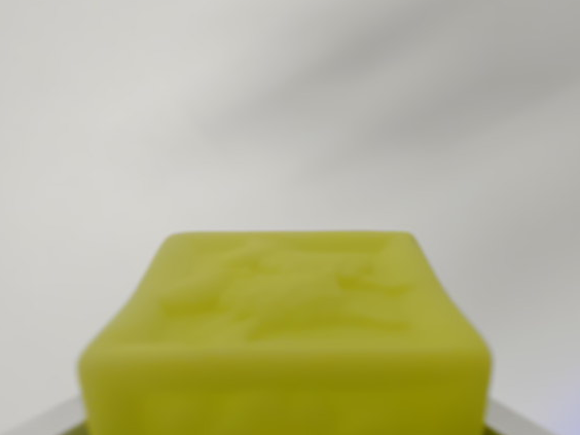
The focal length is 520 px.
**Quick one: depth of the spot at (469, 232)? Spell it out.**
Three hundred sixty-three millimetres

**Distance of the spot at (409, 114) from the lens? Spell it out.**
Three hundred forty-two millimetres

**What's the camera's distance to the spot at (177, 117)? Spell it out.**
Three hundred forty-four millimetres

**What depth would a depth sensor at the camera report for the spot at (73, 298)? Spell it out.**
Three hundred seventy-eight millimetres

**What's the distance to the spot at (318, 5) from the camera position? Spell it out.**
Three hundred twenty-six millimetres

**Could you estimate how far the spot at (499, 144) is from the camera? Spell it out.**
Three hundred forty-seven millimetres

